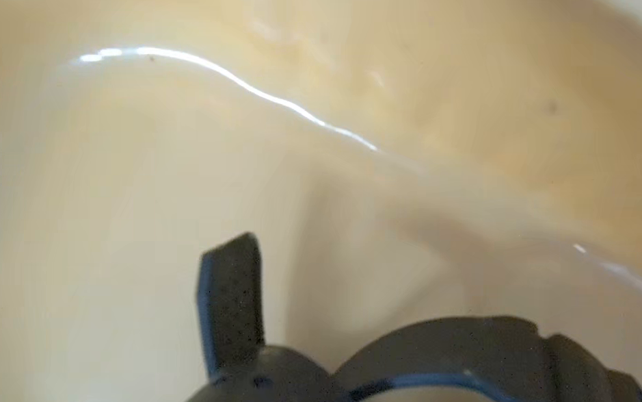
| distance from camera to the spot at column 78, row 33 (inches) | 4.5 |
| the spot at column 128, row 282 depth from viewpoint (inches) | 4.5 |
| the spot at column 46, row 333 range from camera (inches) | 4.6 |
| the spot at column 293, row 266 camera range (inches) | 4.4 |
| the spot at column 390, row 290 camera depth (inches) | 4.3 |
| the spot at column 54, row 372 camera range (inches) | 4.6 |
| the spot at column 96, row 181 distance from viewpoint (inches) | 4.6 |
